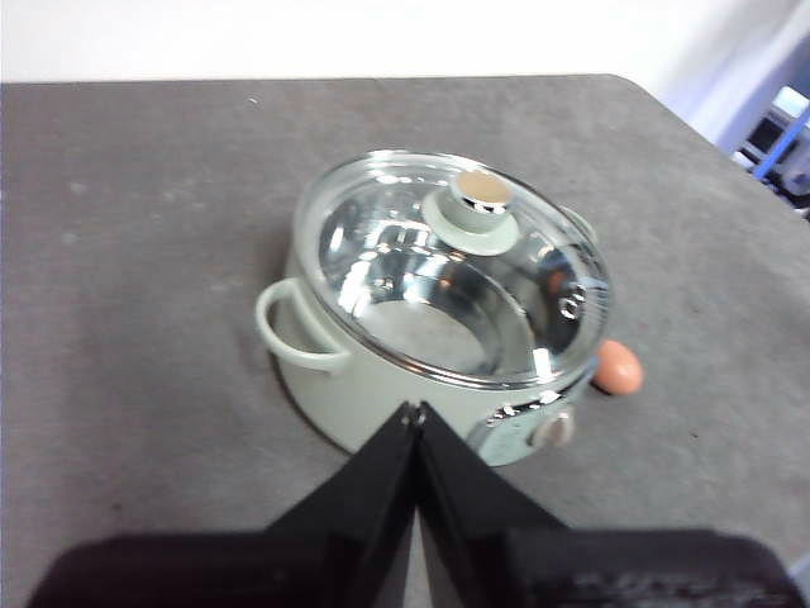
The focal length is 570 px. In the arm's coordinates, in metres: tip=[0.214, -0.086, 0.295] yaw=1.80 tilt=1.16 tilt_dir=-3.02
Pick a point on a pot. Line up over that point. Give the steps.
Pot: pixel (381, 381)
Where the gripper would land: below the picture
Error right in the picture ≈ 0.019 m
Error up in the picture ≈ 0.141 m
Picture right, in the arm's axes = (cos(yaw), sin(yaw)) = (cos(1.80), sin(1.80)) = (-0.227, 0.974)
Picture up, in the arm's axes = (-sin(yaw), cos(yaw)) = (-0.974, -0.227)
Move = error right × picture right + error up × picture up = 0.019 × (-0.227, 0.974) + 0.141 × (-0.974, -0.227) = (-0.142, -0.014) m
Goal = tip + move = (0.214, -0.086) + (-0.142, -0.014) = (0.072, -0.100) m
Distance to move = √((-0.142)² + (-0.014)²) = 0.143 m
Already lined up (within 0.02 m)? 0.143 ≥ 0.02, so no
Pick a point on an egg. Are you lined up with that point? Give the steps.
Egg: pixel (619, 367)
Where the gripper would land: below the picture
Error right in the picture ≈ 0.249 m
Error up in the picture ≈ 0.256 m
Picture right, in the arm's axes = (cos(yaw), sin(yaw)) = (cos(1.80), sin(1.80)) = (-0.227, 0.974)
Picture up, in the arm's axes = (-sin(yaw), cos(yaw)) = (-0.974, -0.227)
Move = error right × picture right + error up × picture up = 0.249 × (-0.227, 0.974) + 0.256 × (-0.974, -0.227) = (-0.306, 0.184) m
Goal = tip + move = (0.214, -0.086) + (-0.306, 0.184) = (-0.092, 0.098) m
Distance to move = √((-0.306)² + 0.184²) = 0.357 m
Lined up (within 0.02 m)? 0.357 ≥ 0.02, so no
